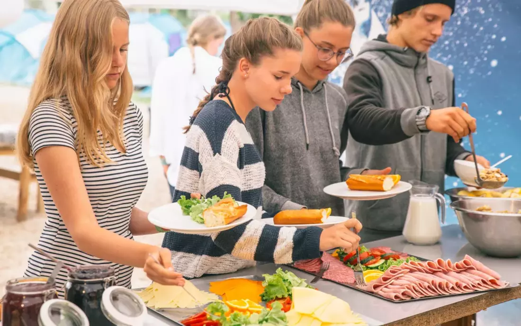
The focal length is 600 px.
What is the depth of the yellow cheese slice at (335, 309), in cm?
161.1
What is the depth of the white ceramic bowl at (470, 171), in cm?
273.8
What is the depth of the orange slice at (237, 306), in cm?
163.7
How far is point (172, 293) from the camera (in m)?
1.77
